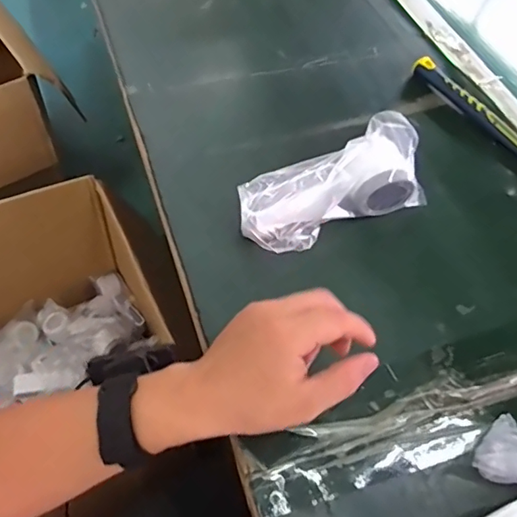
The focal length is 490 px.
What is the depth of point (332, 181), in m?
0.42
